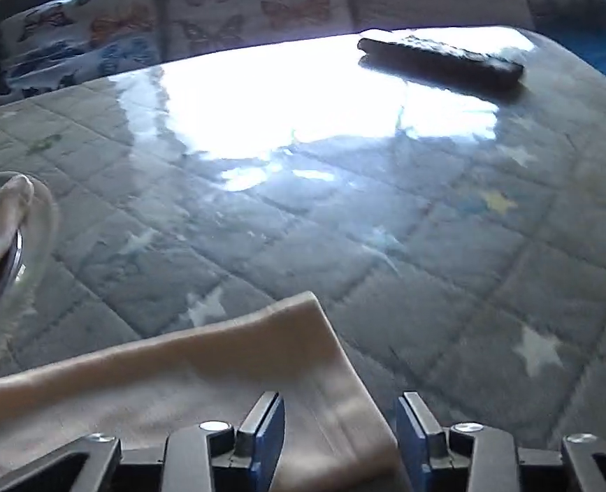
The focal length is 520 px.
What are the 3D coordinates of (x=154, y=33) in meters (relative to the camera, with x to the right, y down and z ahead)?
(-0.502, -0.713, 1.596)

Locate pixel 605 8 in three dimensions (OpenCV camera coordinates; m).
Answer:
(1.060, -0.877, 1.493)

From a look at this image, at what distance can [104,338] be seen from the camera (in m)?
0.21

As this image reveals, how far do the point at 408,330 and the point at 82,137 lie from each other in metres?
0.32

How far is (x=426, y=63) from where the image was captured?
0.43m

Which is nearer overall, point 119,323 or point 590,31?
point 119,323

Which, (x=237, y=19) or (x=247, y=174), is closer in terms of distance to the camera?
(x=247, y=174)

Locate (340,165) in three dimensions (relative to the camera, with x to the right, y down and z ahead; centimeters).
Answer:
(2.2, -4.8, 30.6)

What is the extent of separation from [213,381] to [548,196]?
0.20 metres

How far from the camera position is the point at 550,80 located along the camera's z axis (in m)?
0.39

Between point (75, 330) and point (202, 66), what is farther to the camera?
point (202, 66)

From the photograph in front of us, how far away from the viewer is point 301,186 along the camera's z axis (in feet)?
0.96

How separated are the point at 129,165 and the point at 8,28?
171.2 centimetres

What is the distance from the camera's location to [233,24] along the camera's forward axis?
1571 millimetres

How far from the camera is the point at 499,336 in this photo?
191mm

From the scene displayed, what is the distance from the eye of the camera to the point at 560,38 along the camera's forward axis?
1464mm

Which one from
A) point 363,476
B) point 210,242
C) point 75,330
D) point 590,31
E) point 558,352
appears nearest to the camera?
point 363,476

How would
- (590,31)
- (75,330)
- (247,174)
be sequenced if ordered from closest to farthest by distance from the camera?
1. (75,330)
2. (247,174)
3. (590,31)

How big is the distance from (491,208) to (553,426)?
13.1cm

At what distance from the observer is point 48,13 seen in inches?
60.20

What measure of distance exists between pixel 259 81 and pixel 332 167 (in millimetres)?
171

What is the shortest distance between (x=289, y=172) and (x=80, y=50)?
1.55 meters

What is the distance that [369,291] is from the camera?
0.720 ft
